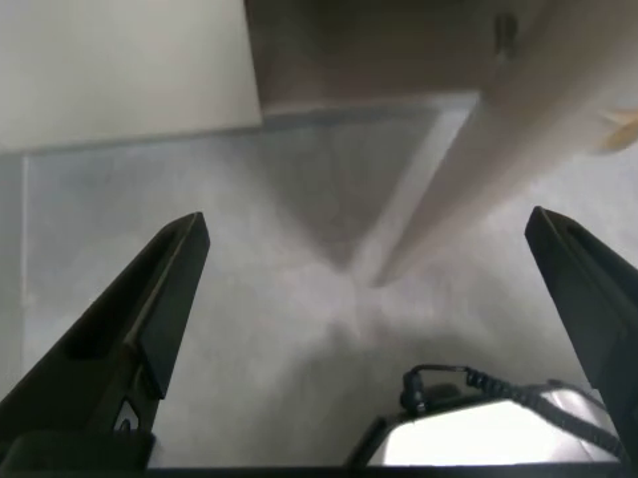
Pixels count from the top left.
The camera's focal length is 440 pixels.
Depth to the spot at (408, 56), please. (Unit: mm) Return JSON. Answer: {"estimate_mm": 687}
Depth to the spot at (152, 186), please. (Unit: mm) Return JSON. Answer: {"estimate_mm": 786}
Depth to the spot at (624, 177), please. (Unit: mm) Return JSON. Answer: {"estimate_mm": 839}
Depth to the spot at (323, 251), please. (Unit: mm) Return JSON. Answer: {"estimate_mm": 778}
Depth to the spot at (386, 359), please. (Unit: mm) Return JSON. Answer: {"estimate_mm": 737}
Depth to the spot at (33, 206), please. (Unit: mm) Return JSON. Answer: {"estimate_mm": 762}
